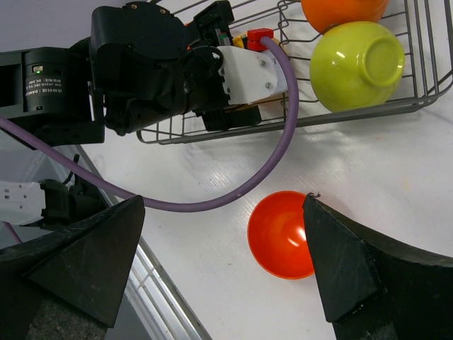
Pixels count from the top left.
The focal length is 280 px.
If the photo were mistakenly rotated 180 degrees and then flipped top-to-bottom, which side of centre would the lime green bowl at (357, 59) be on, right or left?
left
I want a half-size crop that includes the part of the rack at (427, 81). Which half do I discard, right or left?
left
